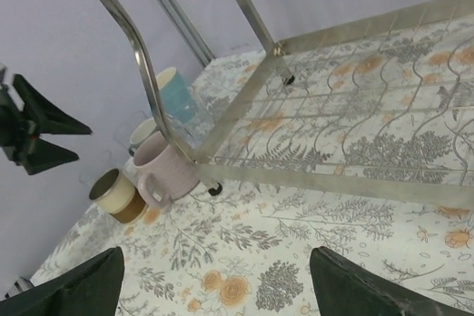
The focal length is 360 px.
Query: What is the separation between the fingertips and the lilac mug at pixel (x=168, y=176) in cm? Return JSON.
Result: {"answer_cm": 44.8}
